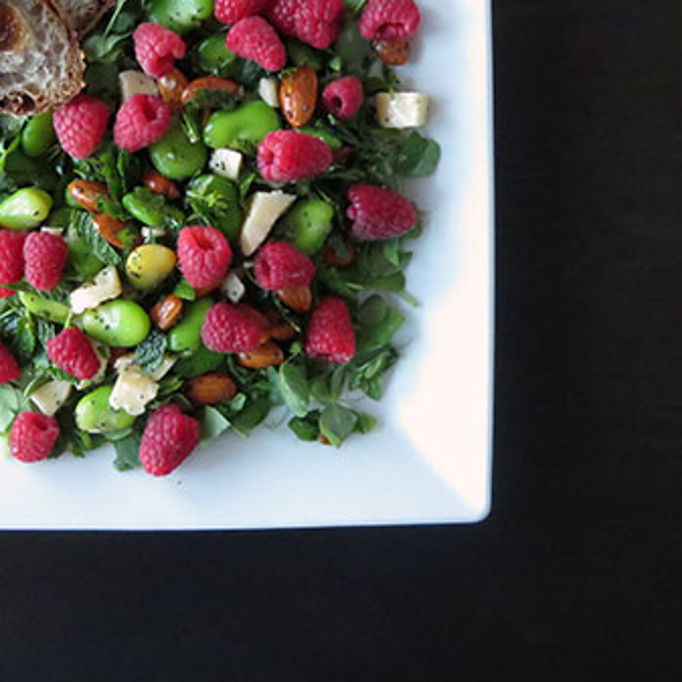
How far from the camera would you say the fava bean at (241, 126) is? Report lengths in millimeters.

576 mm.

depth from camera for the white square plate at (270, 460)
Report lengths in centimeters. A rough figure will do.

59 cm.

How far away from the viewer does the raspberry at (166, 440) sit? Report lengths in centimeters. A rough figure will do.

57 cm.

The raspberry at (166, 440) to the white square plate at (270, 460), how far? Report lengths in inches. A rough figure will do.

2 in.

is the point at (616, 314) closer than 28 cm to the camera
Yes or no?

No.

